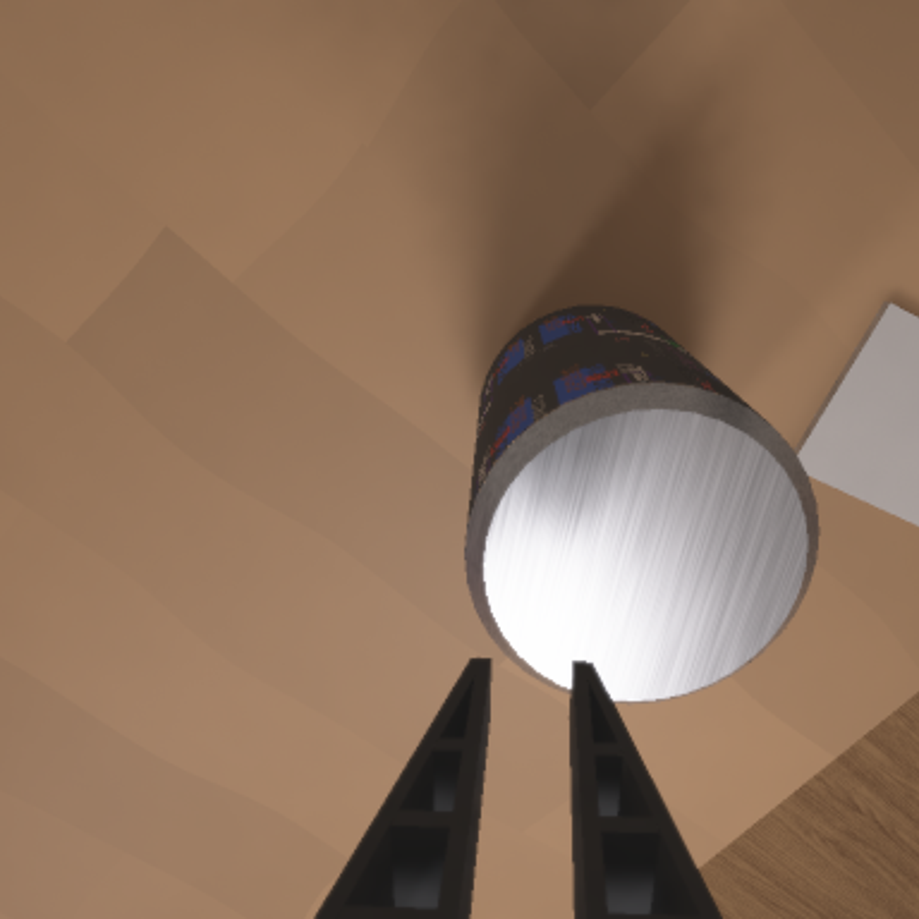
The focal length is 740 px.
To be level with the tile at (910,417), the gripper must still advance 5.6 in.
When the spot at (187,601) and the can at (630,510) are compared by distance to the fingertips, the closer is the can at (630,510).
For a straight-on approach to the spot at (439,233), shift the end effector 1.2 in to the left and 2.4 in up.
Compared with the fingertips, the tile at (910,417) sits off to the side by 5.0 in to the right.
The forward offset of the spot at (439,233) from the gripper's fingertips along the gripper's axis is 5.5 in.
